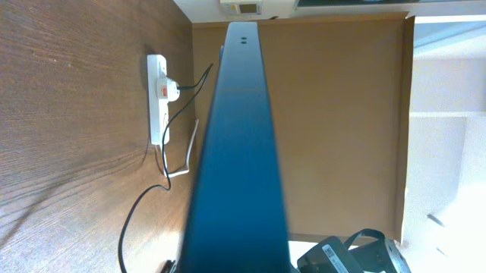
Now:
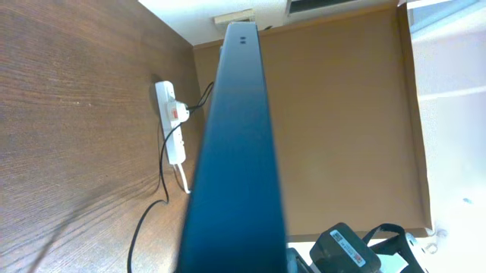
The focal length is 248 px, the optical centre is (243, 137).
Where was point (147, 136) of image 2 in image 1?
[131, 111]
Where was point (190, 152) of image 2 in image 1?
[175, 135]
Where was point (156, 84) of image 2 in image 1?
[148, 56]
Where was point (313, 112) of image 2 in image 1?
[305, 112]
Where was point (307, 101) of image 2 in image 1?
[301, 99]
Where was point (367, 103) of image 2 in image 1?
[360, 111]
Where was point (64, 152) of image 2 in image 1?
[30, 115]
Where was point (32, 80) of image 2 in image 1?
out of view
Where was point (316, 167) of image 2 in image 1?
[300, 168]
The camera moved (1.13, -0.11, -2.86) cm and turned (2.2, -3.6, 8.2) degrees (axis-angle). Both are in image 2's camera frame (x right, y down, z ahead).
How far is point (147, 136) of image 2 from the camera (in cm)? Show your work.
Match in image 1: (131, 111)
Lens distortion: small
Corrected for the turn = (131, 111) rotated by (-2.2, 3.6, -8.2) degrees = (148, 136)
Disparity in x = 148 - 147 = 1 px, too small to triangulate
Estimated depth ≈ 52.2 cm
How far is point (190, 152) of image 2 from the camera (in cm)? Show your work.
Match in image 1: (175, 135)
Lens distortion: small
Corrected for the turn = (175, 135) rotated by (-2.2, 3.6, -8.2) degrees = (192, 153)
Disparity in x = 192 - 190 = 2 px, too small to triangulate
Estimated depth ≈ 77.2 cm
